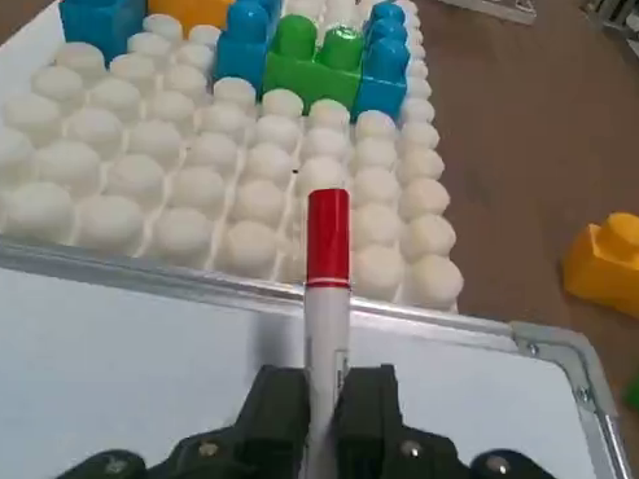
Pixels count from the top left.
(1) In this image, which is closer: the pen at (328, 342) or the point at (480, 39)?
Options: the pen at (328, 342) | the point at (480, 39)
Solution: the pen at (328, 342)
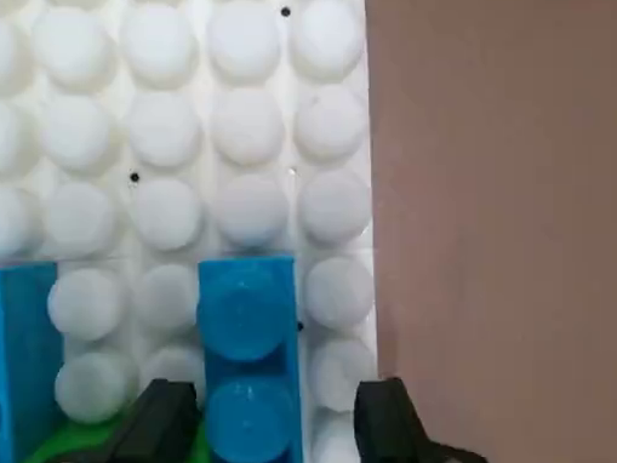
(2) In this image, which is closer: the blue block at (246, 365) or the point at (53, 259)?
Options: the point at (53, 259) | the blue block at (246, 365)
Solution: the blue block at (246, 365)
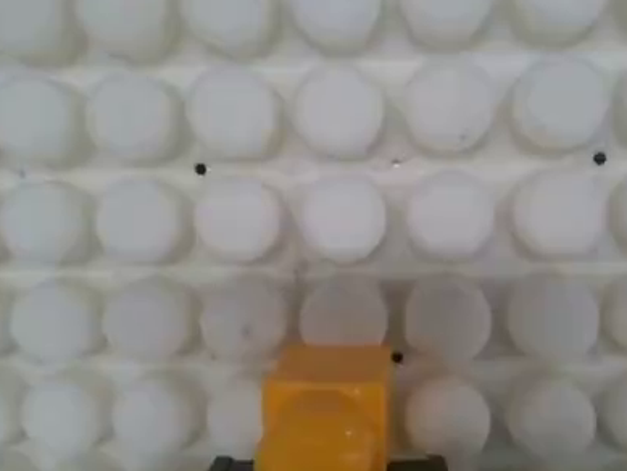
(3) In this image, which is closer: the point at (216, 444) or the point at (310, 379)?
Options: the point at (216, 444) | the point at (310, 379)
Solution: the point at (310, 379)
